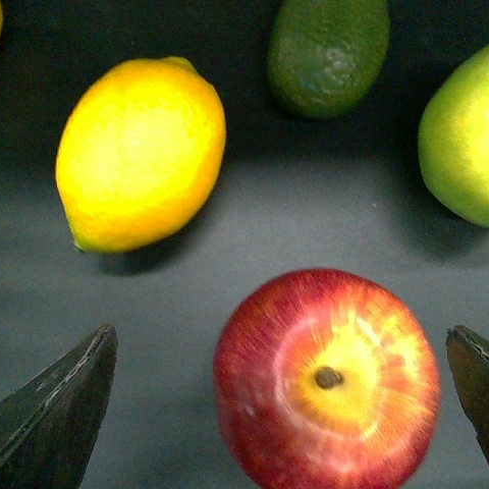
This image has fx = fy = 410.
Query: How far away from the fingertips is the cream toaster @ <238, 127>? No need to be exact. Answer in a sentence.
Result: I'd need a view that shows the cream toaster, and this one doesn't.
Query: Give a pixel on a lemon, and its distance along the optical axis in metres.
Result: <142, 153>, 0.15 metres
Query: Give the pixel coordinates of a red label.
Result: I'd need a view that shows the red label, and this one doesn't.
